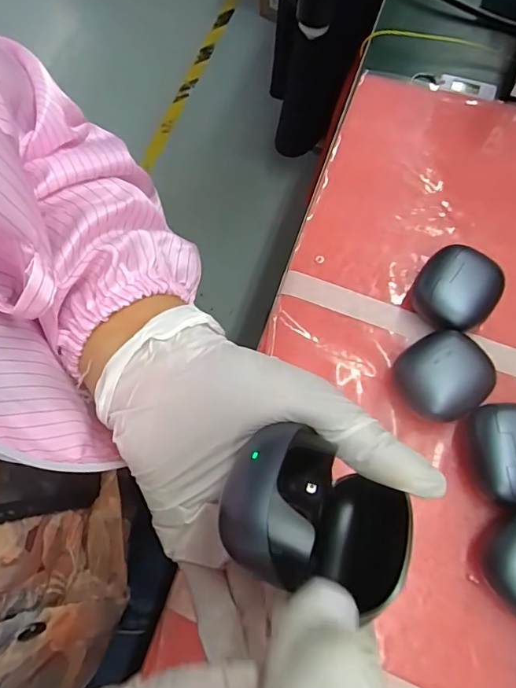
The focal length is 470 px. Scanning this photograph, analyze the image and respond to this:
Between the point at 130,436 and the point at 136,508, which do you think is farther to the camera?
the point at 136,508

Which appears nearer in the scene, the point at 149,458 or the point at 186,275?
the point at 149,458

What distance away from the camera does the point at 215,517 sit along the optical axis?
0.188 m

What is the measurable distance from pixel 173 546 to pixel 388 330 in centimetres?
19.8

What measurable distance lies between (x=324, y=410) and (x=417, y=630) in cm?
16.3

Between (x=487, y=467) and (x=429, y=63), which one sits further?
(x=429, y=63)

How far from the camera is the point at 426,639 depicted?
252mm

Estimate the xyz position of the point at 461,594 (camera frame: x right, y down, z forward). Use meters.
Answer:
(0.111, 0.137, 0.260)

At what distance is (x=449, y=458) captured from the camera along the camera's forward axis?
288 millimetres

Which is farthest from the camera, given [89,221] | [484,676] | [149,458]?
[484,676]

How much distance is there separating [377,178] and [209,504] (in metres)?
0.287

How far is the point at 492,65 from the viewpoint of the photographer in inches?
16.82

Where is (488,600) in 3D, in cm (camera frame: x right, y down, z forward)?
(12.6, 13.9, 25.8)

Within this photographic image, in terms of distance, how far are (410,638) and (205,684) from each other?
0.179 meters

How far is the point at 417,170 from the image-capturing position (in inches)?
14.66

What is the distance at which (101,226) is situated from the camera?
22.7cm

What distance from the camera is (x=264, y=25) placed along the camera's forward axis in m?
1.628

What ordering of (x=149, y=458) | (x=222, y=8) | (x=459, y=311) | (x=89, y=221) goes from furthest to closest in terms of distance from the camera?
(x=222, y=8)
(x=459, y=311)
(x=89, y=221)
(x=149, y=458)

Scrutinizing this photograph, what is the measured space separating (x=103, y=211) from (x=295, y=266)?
0.153m

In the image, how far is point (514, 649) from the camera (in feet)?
0.817

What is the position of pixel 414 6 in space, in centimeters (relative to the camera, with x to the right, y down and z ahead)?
(15.3, -32.8, 46.0)

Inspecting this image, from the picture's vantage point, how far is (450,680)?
0.245m

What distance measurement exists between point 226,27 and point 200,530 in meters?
1.865
